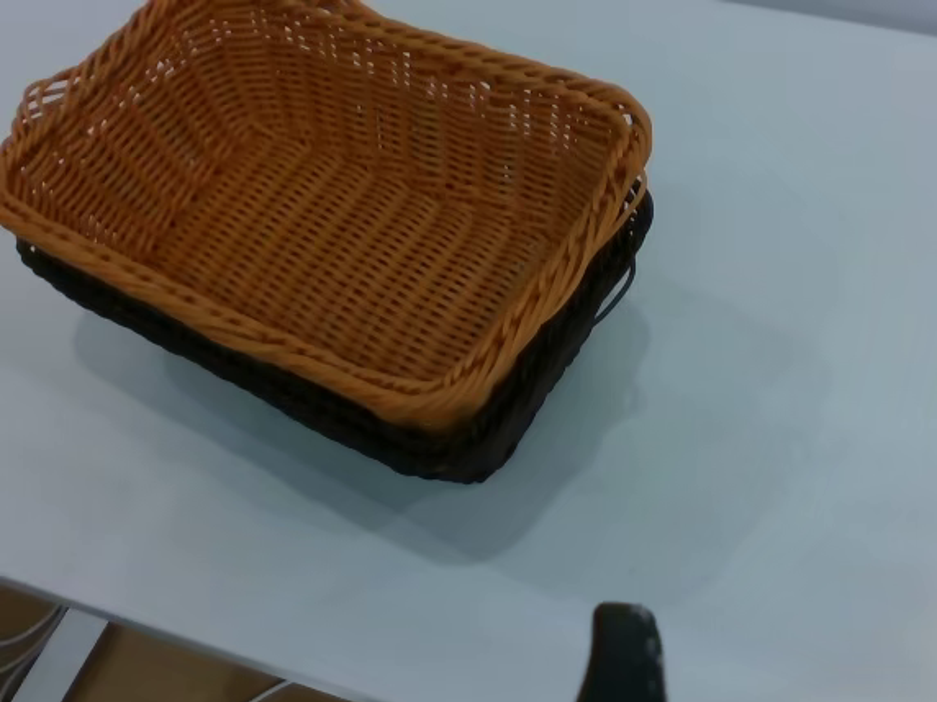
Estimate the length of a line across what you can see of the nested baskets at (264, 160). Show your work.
Real size ≈ 31.1 cm
Endpoints: (71, 67), (598, 323)
Apparent size = √((598 − 71)² + (323 − 67)²) = 586 px
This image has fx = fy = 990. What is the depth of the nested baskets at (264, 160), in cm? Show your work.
Distance = focal length × real size / apparent size = 990 × 31.1 / 586 = 52.5 cm
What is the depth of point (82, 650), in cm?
140.7
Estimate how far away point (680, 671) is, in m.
0.47
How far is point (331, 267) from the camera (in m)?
0.56
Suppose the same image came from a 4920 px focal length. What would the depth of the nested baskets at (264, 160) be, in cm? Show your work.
Distance = focal length × real size / apparent size = 4920 × 31.1 / 586 = 261.1 cm
